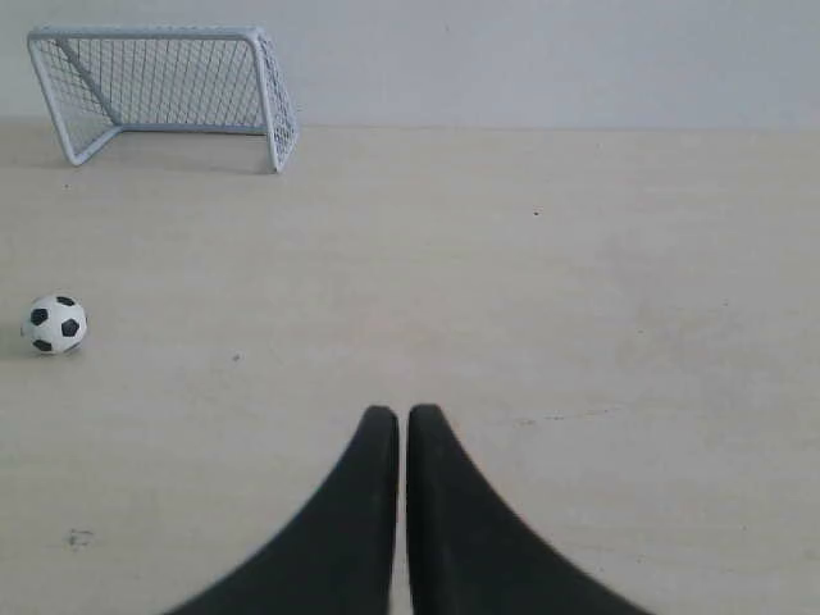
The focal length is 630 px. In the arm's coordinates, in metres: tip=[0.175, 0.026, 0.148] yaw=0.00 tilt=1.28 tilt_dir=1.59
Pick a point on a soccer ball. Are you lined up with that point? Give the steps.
Soccer ball: pixel (55, 324)
Spot straight below the gripper: below the picture
Error right in the picture ≈ -0.212 m
Error up in the picture ≈ 0.211 m
Picture right, in the arm's axes = (cos(yaw), sin(yaw)) = (cos(0.00), sin(0.00)) = (1.000, 0.000)
Picture up, in the arm's axes = (-sin(yaw), cos(yaw)) = (0.000, 1.000)
Move = error right × picture right + error up × picture up = -0.212 × (1.000, 0.000) + 0.211 × (0.000, 1.000) = (-0.212, 0.211) m
New position = tip + move = (0.175, 0.026) + (-0.212, 0.211) = (-0.037, 0.237) m
Length of the move = √((-0.212)² + 0.211²) = 0.299 m
Lined up (within 0.02 m)? 0.299 ≥ 0.02, so no
